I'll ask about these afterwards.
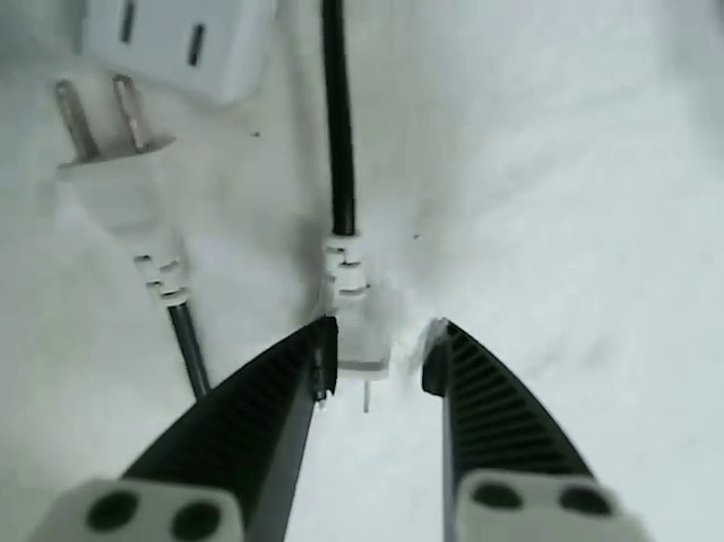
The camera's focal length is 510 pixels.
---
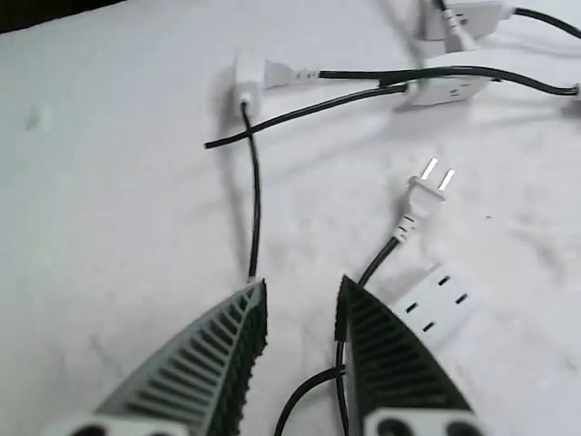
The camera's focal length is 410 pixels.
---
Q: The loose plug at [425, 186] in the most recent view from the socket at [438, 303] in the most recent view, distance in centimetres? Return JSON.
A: {"result_cm": 6.2}
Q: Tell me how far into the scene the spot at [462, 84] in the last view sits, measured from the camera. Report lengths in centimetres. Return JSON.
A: {"result_cm": 23.3}
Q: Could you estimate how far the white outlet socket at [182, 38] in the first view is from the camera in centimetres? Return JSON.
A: {"result_cm": 9.7}
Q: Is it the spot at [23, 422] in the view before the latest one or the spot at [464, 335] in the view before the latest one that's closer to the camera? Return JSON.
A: {"result": "spot at [464, 335] in the view before the latest one"}
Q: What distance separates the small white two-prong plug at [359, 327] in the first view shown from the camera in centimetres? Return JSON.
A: {"result_cm": 13.3}
